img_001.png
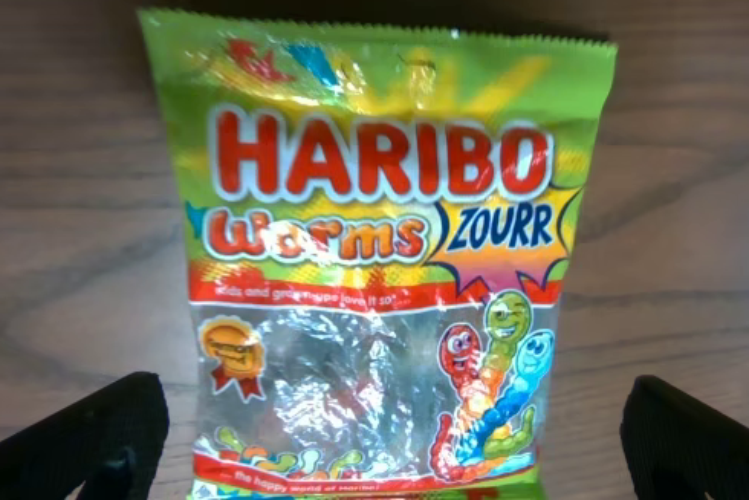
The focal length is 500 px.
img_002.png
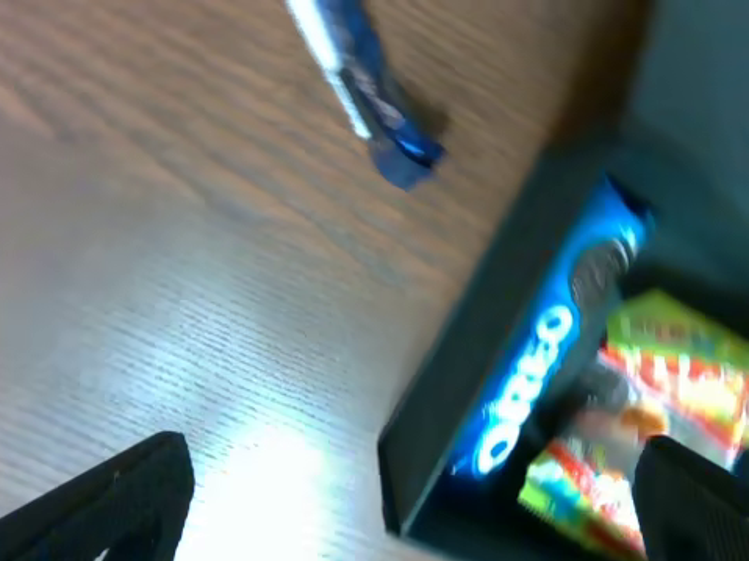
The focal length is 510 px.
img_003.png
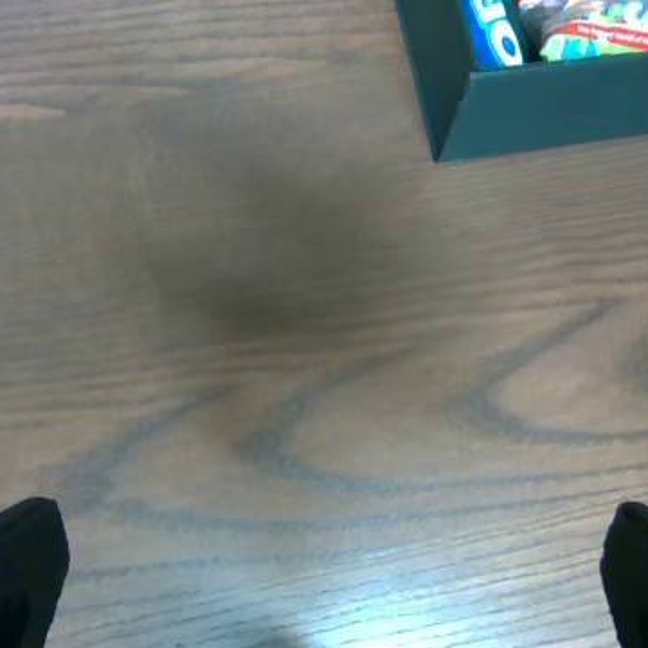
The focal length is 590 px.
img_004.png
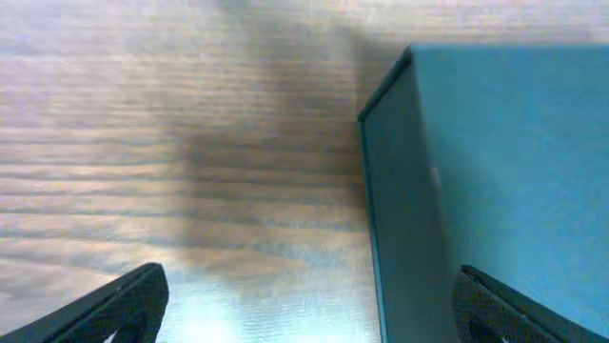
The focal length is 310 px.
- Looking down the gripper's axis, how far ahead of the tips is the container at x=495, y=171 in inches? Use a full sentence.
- To be level with the container at x=495, y=171, the gripper must still advance 1.2 inches.
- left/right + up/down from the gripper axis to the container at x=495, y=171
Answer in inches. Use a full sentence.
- The end effector points straight at the container at x=495, y=171 after shifting 2.7 inches to the right and 0.9 inches up.
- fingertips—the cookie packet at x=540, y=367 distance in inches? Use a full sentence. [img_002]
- The cookie packet at x=540, y=367 lies roughly 5.7 inches from the fingertips.
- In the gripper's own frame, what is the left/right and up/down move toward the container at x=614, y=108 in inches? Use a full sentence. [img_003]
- The horizontal and vertical correction to target the container at x=614, y=108 is 6.1 inches to the right and 1.5 inches up.
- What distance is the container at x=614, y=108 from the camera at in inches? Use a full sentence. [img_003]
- Seen from the camera, the container at x=614, y=108 lies at a depth of 12.5 inches.
